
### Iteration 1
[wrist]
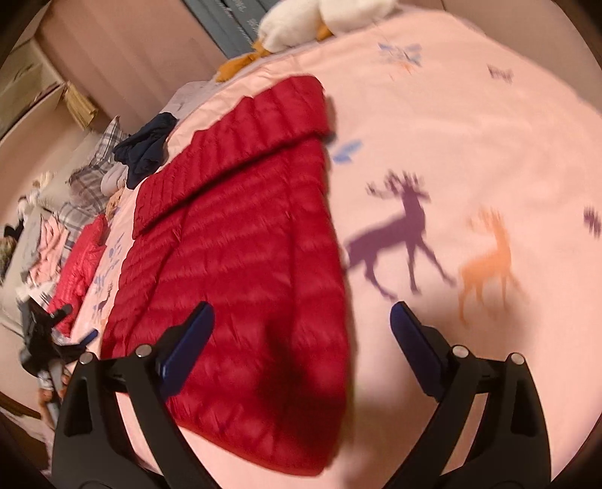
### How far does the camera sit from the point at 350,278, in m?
approx. 0.165 m

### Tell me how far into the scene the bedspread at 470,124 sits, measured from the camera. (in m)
approx. 0.180 m


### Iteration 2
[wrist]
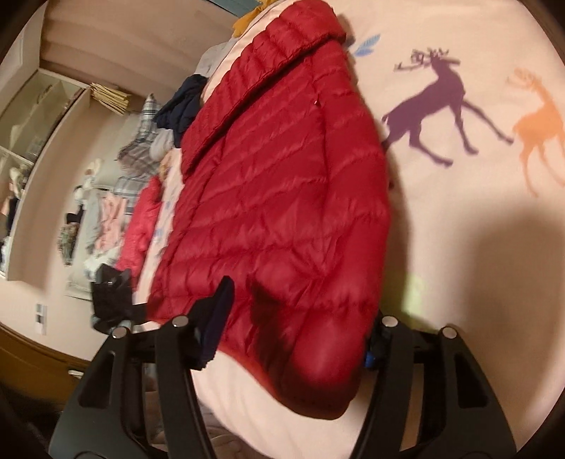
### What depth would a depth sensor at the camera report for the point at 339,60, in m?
approx. 0.153 m

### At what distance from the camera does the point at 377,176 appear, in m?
approx. 0.095 m


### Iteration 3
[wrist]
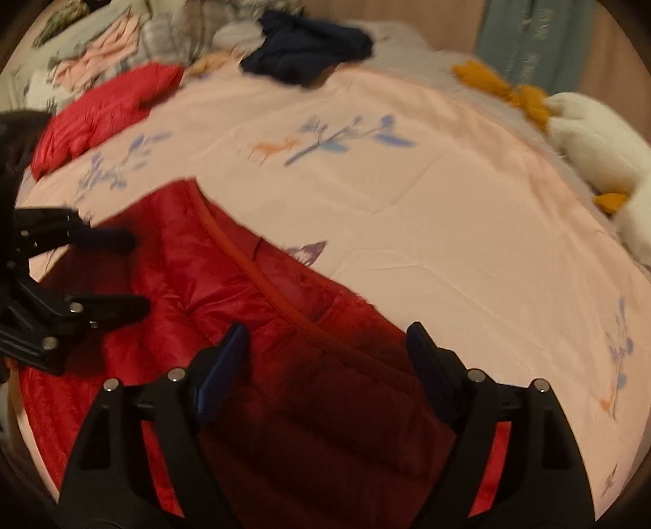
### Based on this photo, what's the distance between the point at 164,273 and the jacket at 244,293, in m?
approx. 0.059 m

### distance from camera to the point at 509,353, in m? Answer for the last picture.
approx. 0.180 m

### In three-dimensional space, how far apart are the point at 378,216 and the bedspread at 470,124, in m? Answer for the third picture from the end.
approx. 0.162 m

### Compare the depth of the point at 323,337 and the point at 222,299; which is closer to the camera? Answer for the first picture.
the point at 323,337

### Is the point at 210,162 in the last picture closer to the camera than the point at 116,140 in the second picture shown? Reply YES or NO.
YES

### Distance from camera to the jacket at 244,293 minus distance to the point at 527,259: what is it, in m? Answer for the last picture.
approx. -0.109 m

